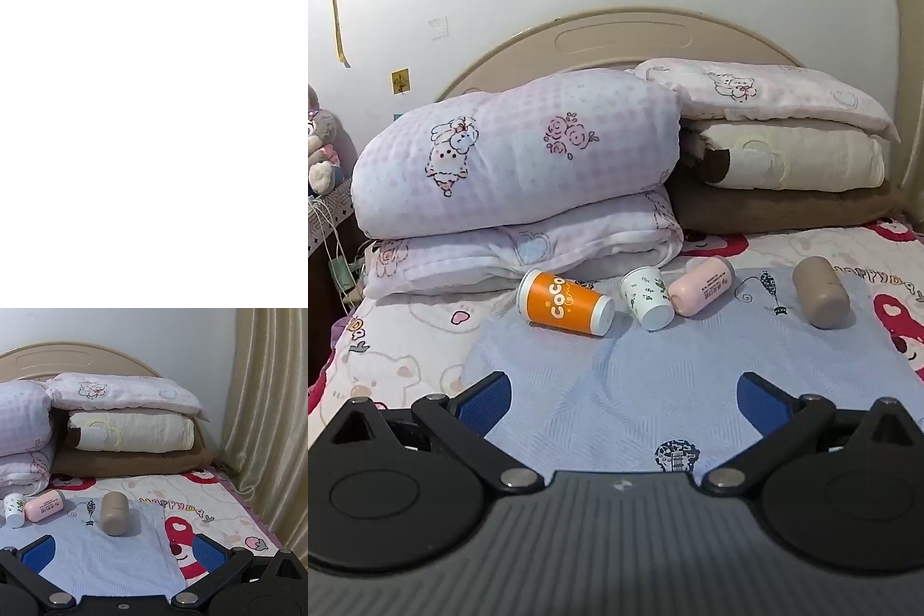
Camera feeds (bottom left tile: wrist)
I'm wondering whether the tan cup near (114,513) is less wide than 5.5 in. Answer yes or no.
yes
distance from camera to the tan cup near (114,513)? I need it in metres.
0.516 m
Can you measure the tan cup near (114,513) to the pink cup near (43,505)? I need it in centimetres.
19.7 cm
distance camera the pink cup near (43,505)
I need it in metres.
0.551 m
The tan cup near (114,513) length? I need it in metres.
0.122 m
